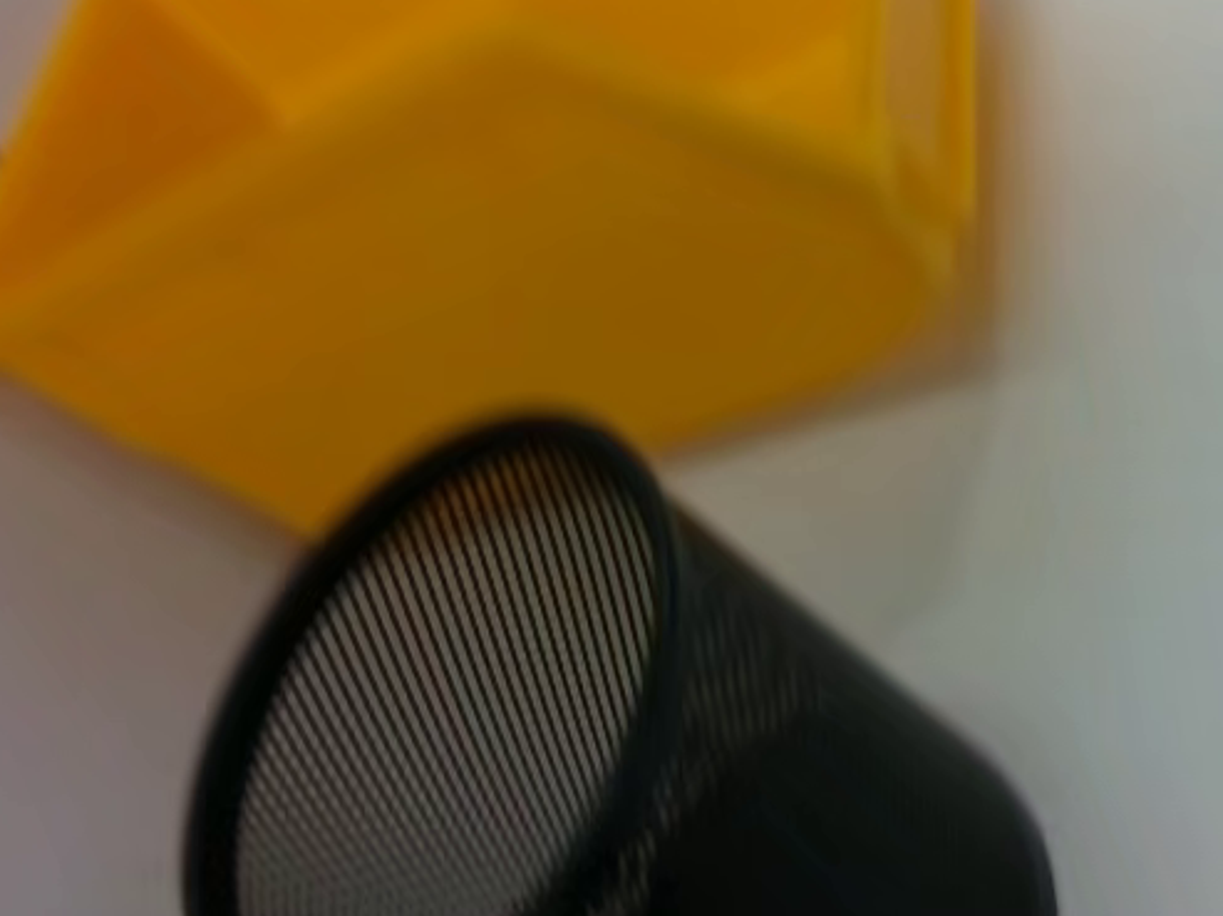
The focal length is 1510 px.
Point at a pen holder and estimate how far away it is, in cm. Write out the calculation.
Location: (467, 740)
Edge pixels: (222, 703), (919, 703)
Size in pixels = 919 - 222 = 697 px
Actual size ~ 10.0 cm
Distance from the camera = focal length * actual size / size in pixels = 1510 * 10.0 / 697 = 21.7 cm
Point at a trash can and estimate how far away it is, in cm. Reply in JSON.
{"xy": [539, 244], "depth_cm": 28.3}
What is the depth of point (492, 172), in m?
0.27
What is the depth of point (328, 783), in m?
0.22
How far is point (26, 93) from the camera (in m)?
0.38
